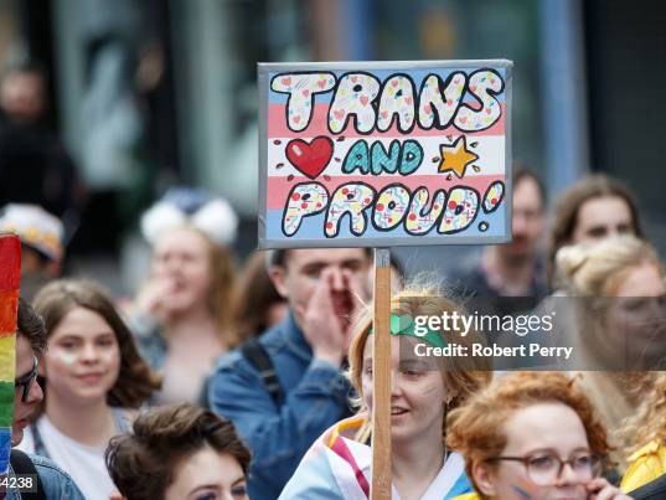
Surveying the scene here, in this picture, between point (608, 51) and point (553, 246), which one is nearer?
point (553, 246)

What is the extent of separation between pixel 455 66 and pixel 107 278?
1043 inches

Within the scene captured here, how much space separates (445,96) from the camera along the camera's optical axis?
9.69 meters

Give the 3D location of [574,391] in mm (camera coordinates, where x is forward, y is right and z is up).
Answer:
(9172, 563, -329)

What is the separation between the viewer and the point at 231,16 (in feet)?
115

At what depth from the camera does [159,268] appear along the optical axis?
16687 mm

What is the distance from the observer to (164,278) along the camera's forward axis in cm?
1652

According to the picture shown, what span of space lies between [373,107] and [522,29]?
1789cm

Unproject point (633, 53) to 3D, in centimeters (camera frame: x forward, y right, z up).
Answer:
(2625, 200, 131)

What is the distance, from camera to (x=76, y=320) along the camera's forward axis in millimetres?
12031

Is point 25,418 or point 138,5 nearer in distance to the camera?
point 25,418

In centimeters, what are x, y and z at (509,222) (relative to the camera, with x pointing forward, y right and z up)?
(971, 43, 7)

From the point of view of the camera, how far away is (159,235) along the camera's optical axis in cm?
1698

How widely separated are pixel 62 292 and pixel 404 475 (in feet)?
8.66

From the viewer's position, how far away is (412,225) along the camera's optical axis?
9703mm

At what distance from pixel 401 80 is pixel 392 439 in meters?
0.90

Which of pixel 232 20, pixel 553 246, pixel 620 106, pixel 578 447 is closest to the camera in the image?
pixel 578 447

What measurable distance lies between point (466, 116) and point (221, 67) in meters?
26.0

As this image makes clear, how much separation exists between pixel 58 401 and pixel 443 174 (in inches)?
100

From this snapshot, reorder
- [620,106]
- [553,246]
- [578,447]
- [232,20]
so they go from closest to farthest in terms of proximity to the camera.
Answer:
1. [578,447]
2. [553,246]
3. [620,106]
4. [232,20]

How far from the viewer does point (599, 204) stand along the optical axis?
15665 mm

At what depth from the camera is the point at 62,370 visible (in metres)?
11.9

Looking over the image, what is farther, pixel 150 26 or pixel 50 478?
pixel 150 26
